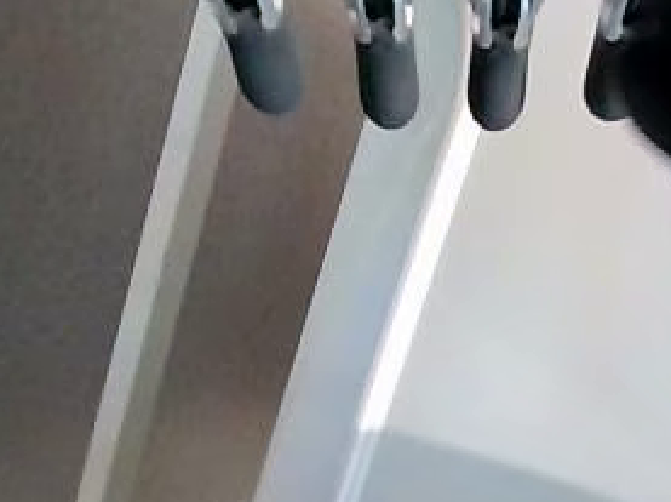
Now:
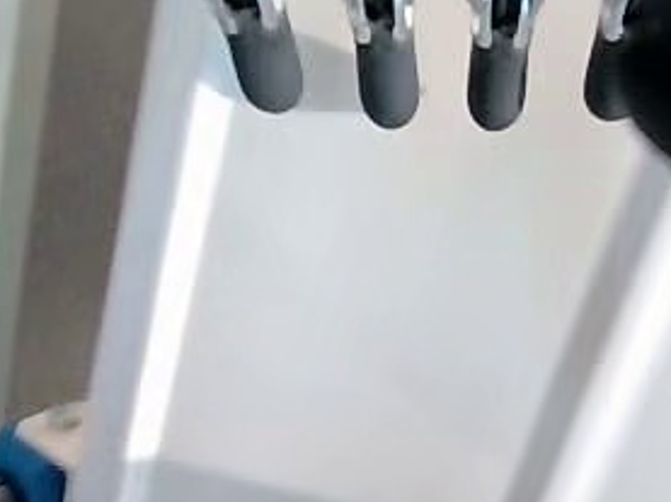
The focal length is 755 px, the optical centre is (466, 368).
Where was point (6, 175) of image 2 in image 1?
[156, 298]
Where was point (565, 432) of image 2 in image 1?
out of view
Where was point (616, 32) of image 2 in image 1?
on the gripper
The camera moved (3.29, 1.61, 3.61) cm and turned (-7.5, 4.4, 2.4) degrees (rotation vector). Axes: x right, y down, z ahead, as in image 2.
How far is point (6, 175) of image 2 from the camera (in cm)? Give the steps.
Match in image 1: (156, 298)
Lens distortion: small
Without the rotation = (156, 298) rotated by (7.5, -4.4, -2.4) degrees = (74, 207)
Shift in x = 74 − 6 = 68 px
Pixels from centre = 74 − 466 = -392 px
Depth = (focal length × move right − pixels from centre × move ahead) / shift = (755 × 3.29 − (-392) × 3.61) / 68 = (2483.95 − (-1415.12)) / 68 = 3899.07 / 68 = 57.3 cm
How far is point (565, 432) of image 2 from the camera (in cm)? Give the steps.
Match in image 1: out of view, so can't triangulate
Depth ≈ 20.2 cm
